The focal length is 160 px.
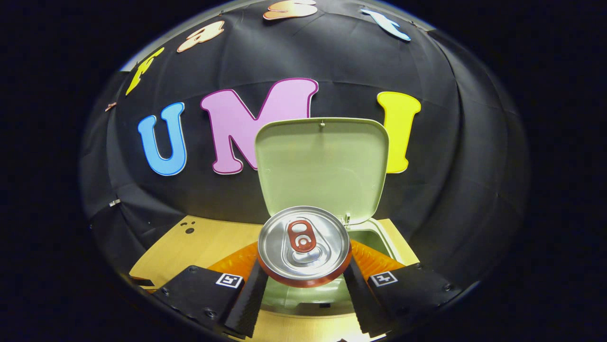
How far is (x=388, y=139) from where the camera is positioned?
184 mm

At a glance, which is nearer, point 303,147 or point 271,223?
point 271,223

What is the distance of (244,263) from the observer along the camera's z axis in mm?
88

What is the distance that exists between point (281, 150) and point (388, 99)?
1.174 ft

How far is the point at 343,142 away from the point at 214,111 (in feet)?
1.297

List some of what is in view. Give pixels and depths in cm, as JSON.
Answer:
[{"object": "pop can", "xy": [304, 245], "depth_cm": 7.9}, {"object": "garbage bin", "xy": [379, 237], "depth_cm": 20.9}]

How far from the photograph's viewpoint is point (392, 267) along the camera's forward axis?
70mm

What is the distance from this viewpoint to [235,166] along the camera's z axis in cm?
45.5

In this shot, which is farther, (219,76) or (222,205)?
(222,205)

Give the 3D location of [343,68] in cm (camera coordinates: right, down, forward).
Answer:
(10.6, -32.8, 30.0)

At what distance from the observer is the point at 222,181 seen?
0.493 m

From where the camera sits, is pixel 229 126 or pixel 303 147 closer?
pixel 303 147

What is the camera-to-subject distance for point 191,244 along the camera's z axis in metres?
0.481

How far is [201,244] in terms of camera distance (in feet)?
1.627

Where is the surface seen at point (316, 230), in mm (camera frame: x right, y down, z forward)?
(8, 37, 86)

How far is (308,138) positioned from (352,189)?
0.361ft

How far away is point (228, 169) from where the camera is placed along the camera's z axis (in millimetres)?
461

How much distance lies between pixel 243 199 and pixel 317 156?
43.2 cm
